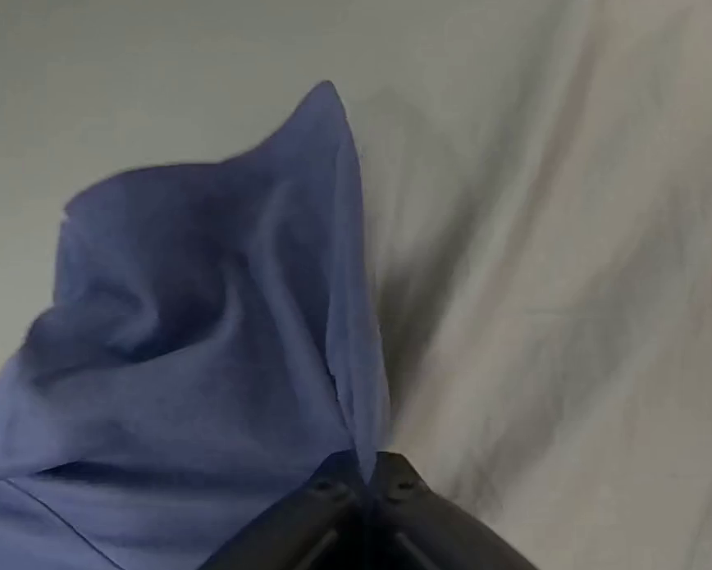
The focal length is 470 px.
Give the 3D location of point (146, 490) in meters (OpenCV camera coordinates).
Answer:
(-0.065, 0.065, 0.128)

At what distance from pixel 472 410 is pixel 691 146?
0.158m

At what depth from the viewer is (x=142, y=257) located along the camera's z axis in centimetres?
15.4

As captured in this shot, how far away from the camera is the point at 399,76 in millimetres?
191

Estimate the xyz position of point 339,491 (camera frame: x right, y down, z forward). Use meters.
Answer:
(-0.003, 0.041, 0.088)

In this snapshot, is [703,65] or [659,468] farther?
[703,65]

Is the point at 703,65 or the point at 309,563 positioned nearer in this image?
the point at 309,563

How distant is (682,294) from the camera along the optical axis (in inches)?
5.86

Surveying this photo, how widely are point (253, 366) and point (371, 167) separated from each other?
0.087 m

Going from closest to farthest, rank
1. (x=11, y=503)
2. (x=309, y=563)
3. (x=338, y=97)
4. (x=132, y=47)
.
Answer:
(x=309, y=563)
(x=11, y=503)
(x=338, y=97)
(x=132, y=47)

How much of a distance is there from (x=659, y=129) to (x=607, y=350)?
0.111 meters

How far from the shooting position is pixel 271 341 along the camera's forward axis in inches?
5.51

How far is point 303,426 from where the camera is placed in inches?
5.14

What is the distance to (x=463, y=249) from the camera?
0.524 feet

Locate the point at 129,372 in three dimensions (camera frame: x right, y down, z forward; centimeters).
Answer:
(-7.1, 2.8, 13.5)

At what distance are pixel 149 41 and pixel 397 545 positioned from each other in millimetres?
253

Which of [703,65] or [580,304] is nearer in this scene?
[580,304]

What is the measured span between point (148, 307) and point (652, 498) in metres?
0.180

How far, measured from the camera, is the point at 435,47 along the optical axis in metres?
0.197

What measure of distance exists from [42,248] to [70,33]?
0.154 meters

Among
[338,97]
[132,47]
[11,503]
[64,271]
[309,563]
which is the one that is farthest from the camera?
[132,47]

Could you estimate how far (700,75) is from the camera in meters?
0.189

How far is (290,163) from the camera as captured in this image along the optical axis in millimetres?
170
